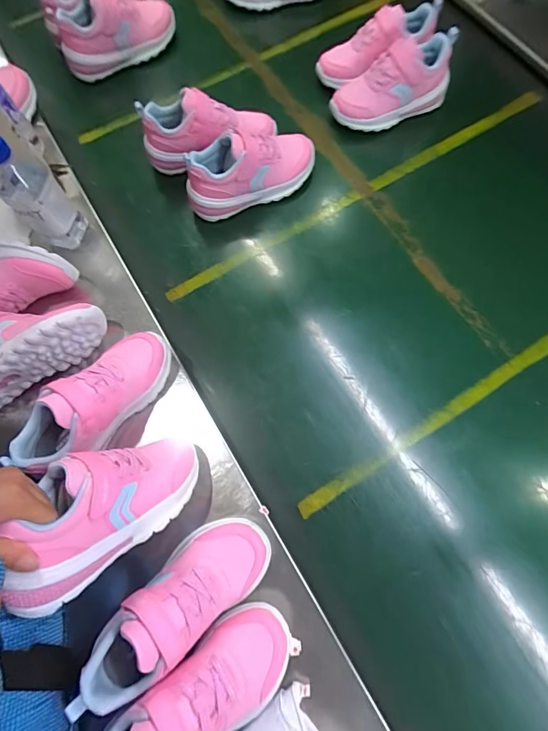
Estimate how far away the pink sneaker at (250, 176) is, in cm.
59.9
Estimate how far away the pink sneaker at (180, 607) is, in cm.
38.4
